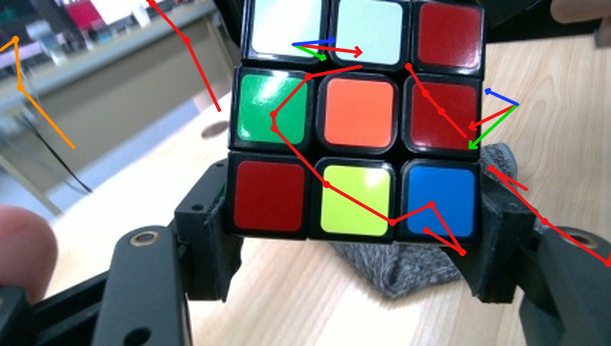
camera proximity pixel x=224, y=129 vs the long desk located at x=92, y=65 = pixel x=224, y=129
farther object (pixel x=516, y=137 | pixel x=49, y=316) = pixel x=516, y=137
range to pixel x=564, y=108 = 28.0 cm
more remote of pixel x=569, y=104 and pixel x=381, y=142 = pixel x=569, y=104
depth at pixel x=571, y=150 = 24.0 cm
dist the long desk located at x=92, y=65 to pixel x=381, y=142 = 160.4 cm
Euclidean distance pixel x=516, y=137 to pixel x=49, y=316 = 31.8 cm
